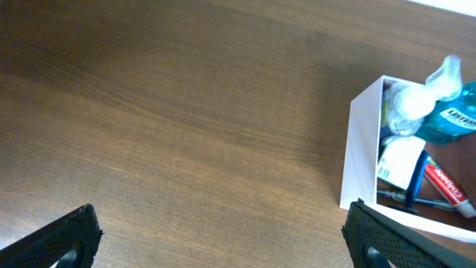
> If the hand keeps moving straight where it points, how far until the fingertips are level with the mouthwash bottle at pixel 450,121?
about 0.268 m
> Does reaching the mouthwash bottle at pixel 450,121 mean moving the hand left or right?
right
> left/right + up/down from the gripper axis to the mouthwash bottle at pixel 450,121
right by 0.333 m, down by 0.085 m
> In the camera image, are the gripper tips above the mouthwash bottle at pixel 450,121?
no
